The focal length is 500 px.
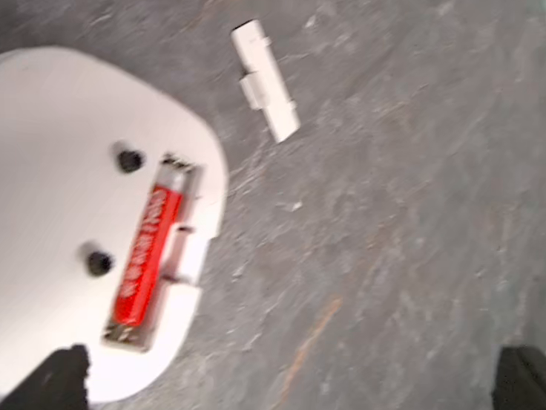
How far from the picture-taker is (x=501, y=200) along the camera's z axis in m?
0.420

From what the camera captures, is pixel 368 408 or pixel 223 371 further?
pixel 368 408

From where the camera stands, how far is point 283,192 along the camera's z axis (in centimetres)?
25.4

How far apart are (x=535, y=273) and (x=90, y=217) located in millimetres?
427

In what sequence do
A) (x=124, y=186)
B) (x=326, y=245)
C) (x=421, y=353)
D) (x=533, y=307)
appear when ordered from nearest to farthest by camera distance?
(x=124, y=186) → (x=326, y=245) → (x=421, y=353) → (x=533, y=307)

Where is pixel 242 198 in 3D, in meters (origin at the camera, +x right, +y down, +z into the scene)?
(-0.014, -0.004, 0.236)

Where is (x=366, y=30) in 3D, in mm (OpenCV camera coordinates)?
(59, -103, 297)

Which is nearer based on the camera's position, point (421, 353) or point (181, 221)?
point (181, 221)

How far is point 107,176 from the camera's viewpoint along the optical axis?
0.507 ft

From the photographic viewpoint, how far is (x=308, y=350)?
0.268 metres

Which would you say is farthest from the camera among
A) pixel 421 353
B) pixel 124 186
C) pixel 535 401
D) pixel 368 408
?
pixel 421 353

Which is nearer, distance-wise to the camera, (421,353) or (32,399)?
(32,399)

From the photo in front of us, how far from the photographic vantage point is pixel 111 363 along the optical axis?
6.25 inches

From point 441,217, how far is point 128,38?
247 mm

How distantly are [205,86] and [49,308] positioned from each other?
0.111m

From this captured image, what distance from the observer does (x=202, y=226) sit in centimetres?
17.8

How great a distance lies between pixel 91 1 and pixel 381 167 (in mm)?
192

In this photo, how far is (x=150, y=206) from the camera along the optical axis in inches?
6.59

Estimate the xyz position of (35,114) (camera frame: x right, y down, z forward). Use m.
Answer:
(-0.068, -0.025, 0.141)

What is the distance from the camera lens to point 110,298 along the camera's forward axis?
15.7 cm

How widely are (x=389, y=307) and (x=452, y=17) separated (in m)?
0.214

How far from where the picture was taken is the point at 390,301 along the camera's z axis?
315mm

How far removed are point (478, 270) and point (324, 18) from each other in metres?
0.225
